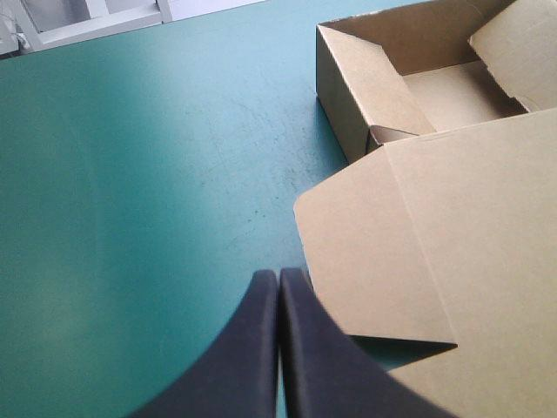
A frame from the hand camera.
<question>Which of the surface at (392, 70) and the surface at (218, 377) is the camera farther from?</question>
<answer>The surface at (392, 70)</answer>
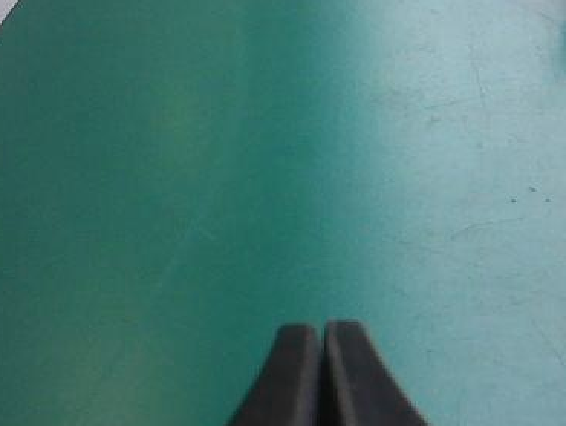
<question>Which of the surface at (179, 230) and the surface at (71, 58) is the camera farther from?</question>
<answer>The surface at (71, 58)</answer>
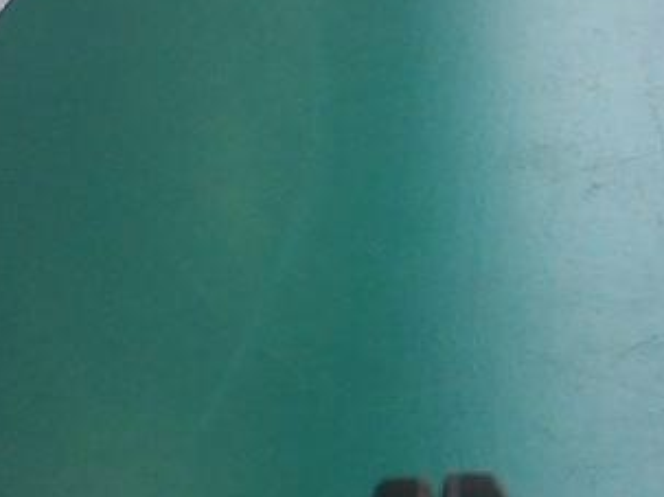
<question>Which of the surface at (279, 246) and the surface at (90, 460) is the camera farther from?</question>
<answer>The surface at (279, 246)</answer>
